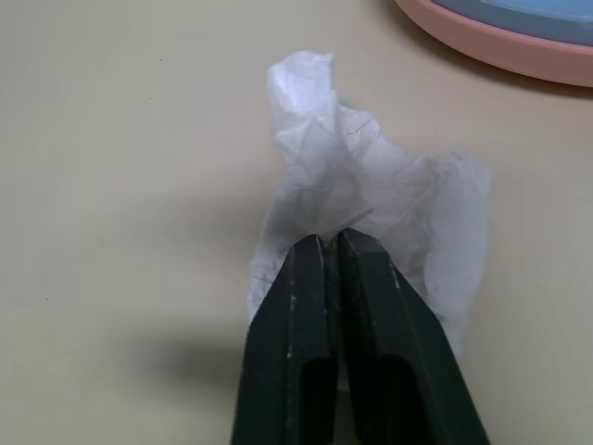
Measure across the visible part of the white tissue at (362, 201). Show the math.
True size: about 5.5 cm
Opposite edges: (275, 194), (486, 213)
Size in the image = sqrt((486 - 275)^2 + (213 - 194)^2) = 212 px
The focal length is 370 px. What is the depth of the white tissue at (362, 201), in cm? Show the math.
Depth = focal length * true size / size in the image = 370 * 5.5 / 212 = 9.6 cm
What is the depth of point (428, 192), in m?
0.098
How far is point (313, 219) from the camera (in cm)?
9.7
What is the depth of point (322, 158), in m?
0.100
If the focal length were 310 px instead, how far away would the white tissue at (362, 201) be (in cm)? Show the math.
Depth = focal length * true size / size in the image = 310 * 5.5 / 212 = 8.0 cm
